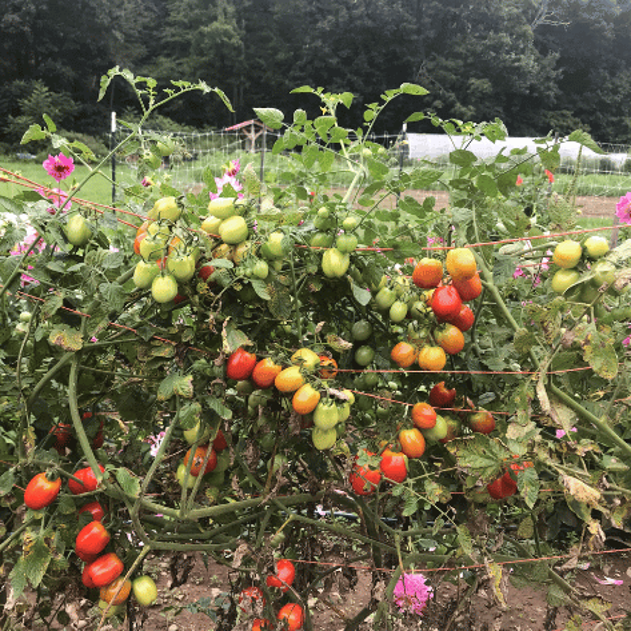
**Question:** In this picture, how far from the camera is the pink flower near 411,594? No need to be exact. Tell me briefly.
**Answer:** 164 cm.

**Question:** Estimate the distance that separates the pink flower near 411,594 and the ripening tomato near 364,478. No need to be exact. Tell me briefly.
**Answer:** I'd say 48 cm.

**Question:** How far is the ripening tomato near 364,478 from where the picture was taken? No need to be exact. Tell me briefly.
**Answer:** It's 126 cm away.

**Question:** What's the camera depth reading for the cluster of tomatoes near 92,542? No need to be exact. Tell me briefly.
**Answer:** Estimated at 121 cm.

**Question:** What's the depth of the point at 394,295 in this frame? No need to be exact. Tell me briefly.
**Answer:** Depth: 122 cm.

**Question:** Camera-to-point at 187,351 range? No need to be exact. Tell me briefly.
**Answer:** Depth: 121 cm.

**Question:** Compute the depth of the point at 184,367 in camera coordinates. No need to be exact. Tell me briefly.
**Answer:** I'd say 120 cm.

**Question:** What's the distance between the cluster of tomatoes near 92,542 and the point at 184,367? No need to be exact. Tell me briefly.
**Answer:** About 26 cm apart.

